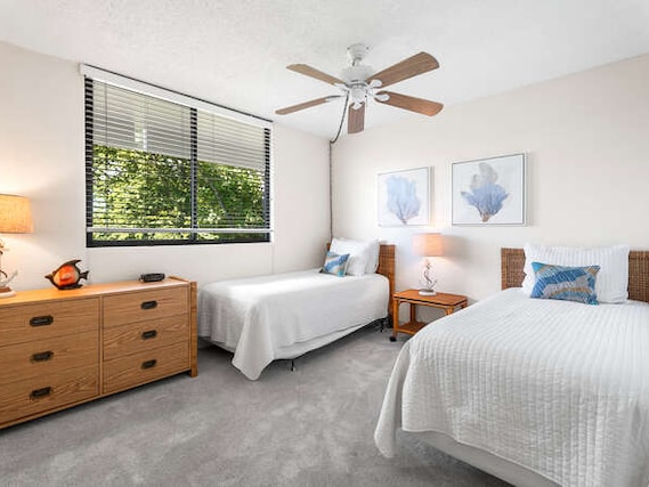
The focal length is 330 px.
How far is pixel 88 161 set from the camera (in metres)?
2.52

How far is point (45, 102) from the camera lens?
228cm

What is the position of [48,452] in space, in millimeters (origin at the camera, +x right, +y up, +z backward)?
(-1416, -1069, -1641)

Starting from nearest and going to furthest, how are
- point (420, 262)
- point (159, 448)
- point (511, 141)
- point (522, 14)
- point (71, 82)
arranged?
point (159, 448) < point (522, 14) < point (71, 82) < point (511, 141) < point (420, 262)

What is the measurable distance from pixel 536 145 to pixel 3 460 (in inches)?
166

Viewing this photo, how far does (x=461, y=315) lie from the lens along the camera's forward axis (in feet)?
6.49

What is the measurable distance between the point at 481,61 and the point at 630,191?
151cm

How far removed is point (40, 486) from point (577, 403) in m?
2.20

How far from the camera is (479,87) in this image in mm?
3072

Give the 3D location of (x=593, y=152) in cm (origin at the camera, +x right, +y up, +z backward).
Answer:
(216, 74, -279)

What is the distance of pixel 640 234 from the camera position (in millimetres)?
2650

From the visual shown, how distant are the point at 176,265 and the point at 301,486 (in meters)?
2.16

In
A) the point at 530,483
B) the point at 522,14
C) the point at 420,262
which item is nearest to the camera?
the point at 530,483

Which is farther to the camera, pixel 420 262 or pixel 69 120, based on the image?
pixel 420 262

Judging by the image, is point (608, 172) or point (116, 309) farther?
point (608, 172)

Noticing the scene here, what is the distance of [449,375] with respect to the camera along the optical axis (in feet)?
4.93

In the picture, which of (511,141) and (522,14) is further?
(511,141)

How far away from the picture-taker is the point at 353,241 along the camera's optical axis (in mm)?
4103

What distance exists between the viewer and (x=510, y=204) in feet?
10.4

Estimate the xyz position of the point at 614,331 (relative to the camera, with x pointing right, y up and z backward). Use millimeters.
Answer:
(1449, -441, -1745)

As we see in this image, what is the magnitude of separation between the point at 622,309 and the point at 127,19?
141 inches

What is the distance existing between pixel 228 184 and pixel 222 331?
153cm

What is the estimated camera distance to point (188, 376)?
2.56m
